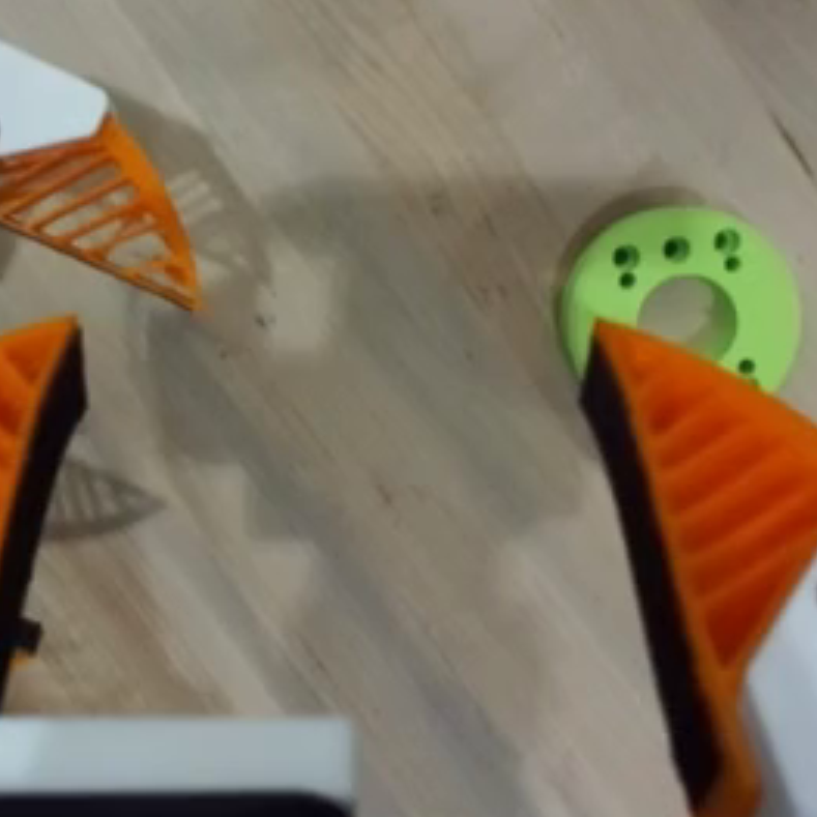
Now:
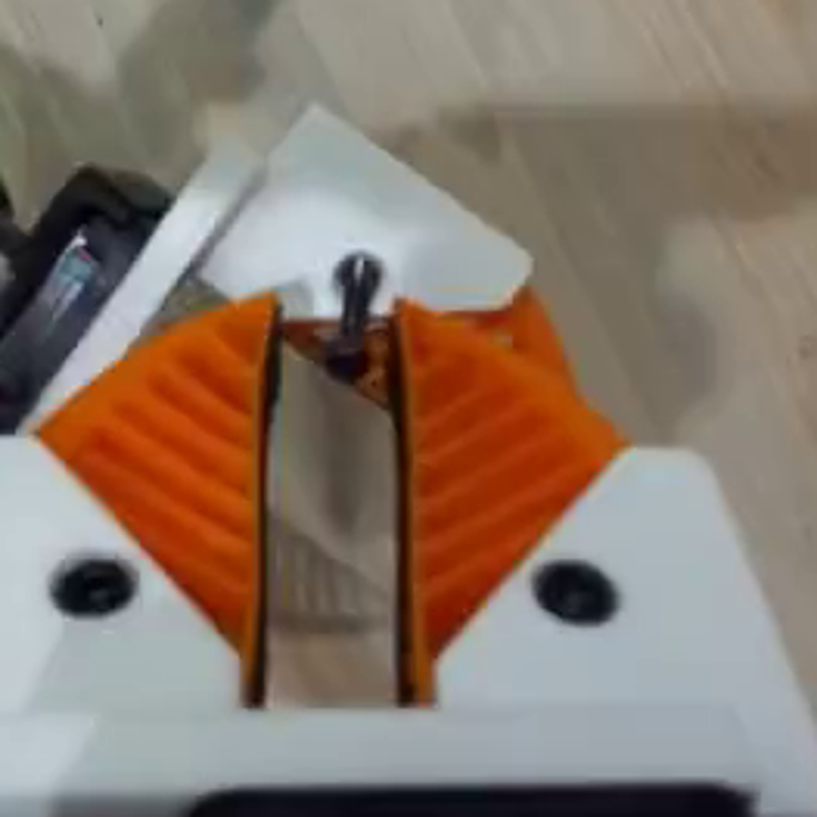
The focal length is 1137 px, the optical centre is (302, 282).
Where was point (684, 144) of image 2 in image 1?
[307, 58]
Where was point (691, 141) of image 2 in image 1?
[312, 55]
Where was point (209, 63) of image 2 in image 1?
out of view
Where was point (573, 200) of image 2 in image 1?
[229, 119]
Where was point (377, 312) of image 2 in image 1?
out of view
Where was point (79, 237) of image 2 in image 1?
out of view
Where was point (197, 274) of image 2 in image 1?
out of view
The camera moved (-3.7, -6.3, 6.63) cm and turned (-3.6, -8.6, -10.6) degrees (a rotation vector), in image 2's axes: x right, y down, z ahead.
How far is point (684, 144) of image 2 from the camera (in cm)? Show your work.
Match in image 1: (307, 58)
Lens distortion: small
Corrected for the turn = (307, 58) rotated by (3.6, 8.6, 10.6) degrees = (529, 0)
Disparity in x = 529 - 684 = -155 px
Pixels from centre = 529 - 302 = 227 px
Depth = (focal length · move right - pixels from centre · move ahead) / disparity = (1137 · (-3.7) - 227 · 6.63) / (-155) = (-4206.9 - 1505.01) / (-155) = -5711.91 / (-155) = 36.9 cm
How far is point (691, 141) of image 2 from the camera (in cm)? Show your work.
Match in image 1: (312, 55)
Lens distortion: small
Corrected for the turn = (312, 55) rotated by (3.6, 8.6, 10.6) degrees = (535, -2)
Disparity in x = 535 - 691 = -156 px
Pixels from centre = 535 - 302 = 233 px
Depth = (focal length · move right - pixels from centre · move ahead) / disparity = (1137 · (-3.7) - 233 · 6.63) / (-156) = (-4206.9 - 1544.79) / (-156) = -5751.69 / (-156) = 36.9 cm
